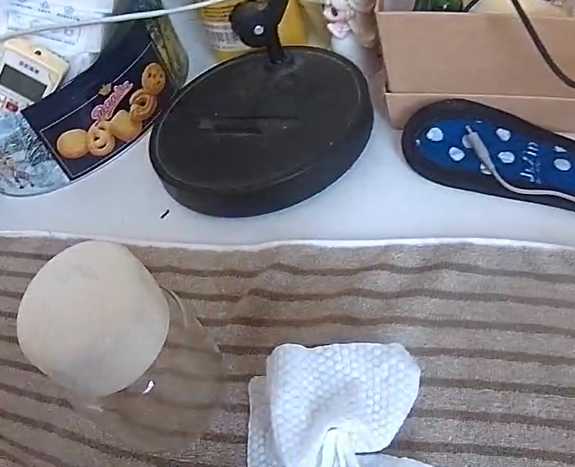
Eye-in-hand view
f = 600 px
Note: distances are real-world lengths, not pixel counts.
If I drew a straight line from pixel (229, 60) to pixel (67, 409), how long would it be? Roughly is fine. Write numbers in words.
two hundred ninety millimetres
I'd like to know the distance between pixel (541, 337) and pixel (188, 238). Roughly is fine. Write numbers in words.
two hundred thirty-two millimetres
how far away is pixel (395, 239) from the camera in this shot
Roughly is fine. Write numbers in words.
three hundred fifty-seven millimetres
Say the depth of pixel (229, 60). Roughly is fine. Write numbers in words.
four hundred seventy-six millimetres
